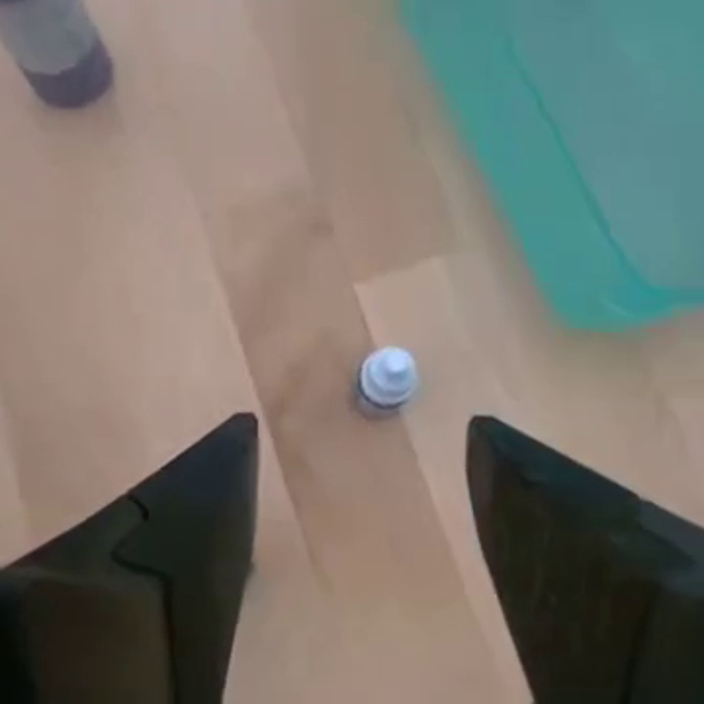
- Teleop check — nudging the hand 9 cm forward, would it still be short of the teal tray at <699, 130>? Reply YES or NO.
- YES.
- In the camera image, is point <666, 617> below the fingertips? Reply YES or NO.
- YES.
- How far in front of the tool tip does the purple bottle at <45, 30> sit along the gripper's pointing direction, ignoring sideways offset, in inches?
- ~6.4 in.
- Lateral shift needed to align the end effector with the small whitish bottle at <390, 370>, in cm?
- 1.6 cm right.
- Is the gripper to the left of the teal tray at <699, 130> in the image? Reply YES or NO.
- YES.
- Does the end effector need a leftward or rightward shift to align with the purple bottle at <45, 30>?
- Left.
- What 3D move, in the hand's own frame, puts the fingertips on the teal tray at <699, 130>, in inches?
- 5.9 in right, 1.9 in up and 7.0 in forward.
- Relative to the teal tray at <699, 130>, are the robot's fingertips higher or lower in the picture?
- Lower.
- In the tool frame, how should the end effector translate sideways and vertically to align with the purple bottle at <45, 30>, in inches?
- 4.1 in left and 3.3 in up.
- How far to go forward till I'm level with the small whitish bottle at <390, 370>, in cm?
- ~8.6 cm.
